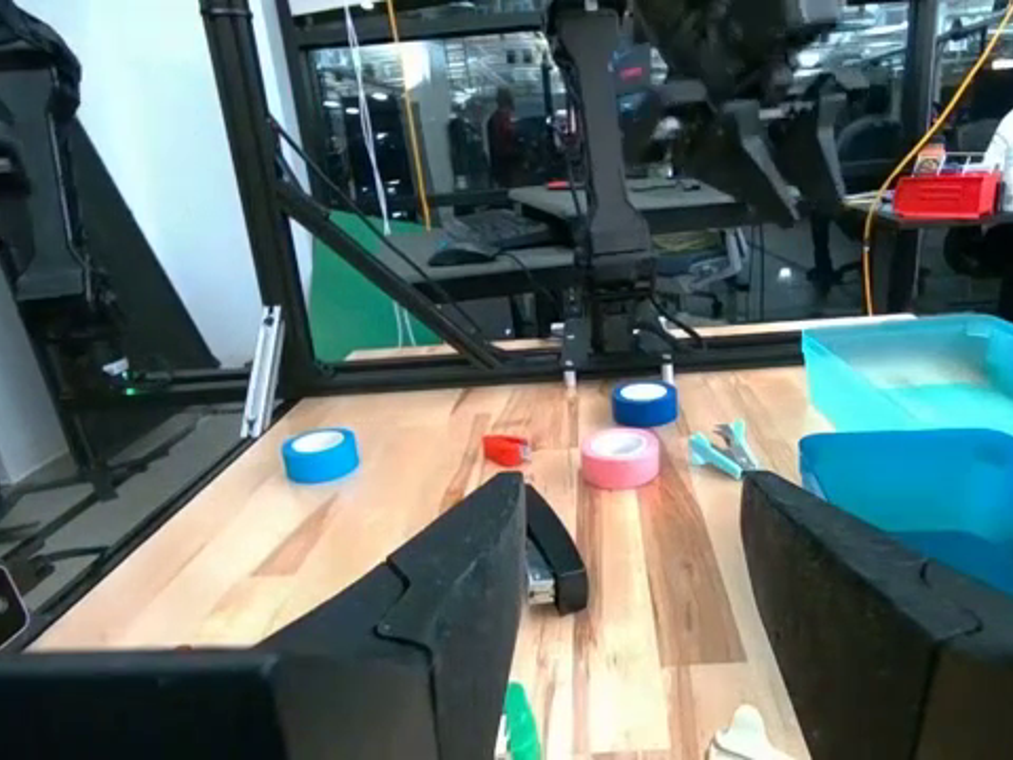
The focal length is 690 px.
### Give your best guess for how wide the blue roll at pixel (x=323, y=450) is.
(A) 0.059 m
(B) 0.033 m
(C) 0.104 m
A

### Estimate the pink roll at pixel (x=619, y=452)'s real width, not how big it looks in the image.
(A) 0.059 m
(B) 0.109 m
A

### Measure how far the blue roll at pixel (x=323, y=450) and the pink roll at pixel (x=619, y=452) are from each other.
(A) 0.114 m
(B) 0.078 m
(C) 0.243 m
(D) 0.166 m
C

